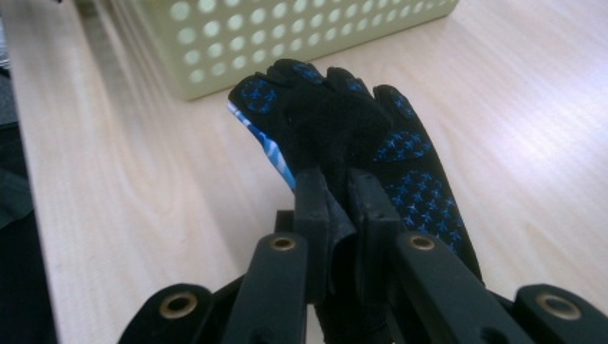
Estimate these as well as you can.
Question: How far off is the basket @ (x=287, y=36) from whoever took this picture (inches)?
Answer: 8.5 in

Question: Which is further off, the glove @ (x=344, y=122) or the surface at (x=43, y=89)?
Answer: the surface at (x=43, y=89)

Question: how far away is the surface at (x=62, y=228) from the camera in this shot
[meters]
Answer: 0.171 m

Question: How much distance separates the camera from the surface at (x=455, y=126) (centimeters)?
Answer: 23.3 cm

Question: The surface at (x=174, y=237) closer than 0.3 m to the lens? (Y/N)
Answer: Y

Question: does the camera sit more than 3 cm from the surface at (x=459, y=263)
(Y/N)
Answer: Y

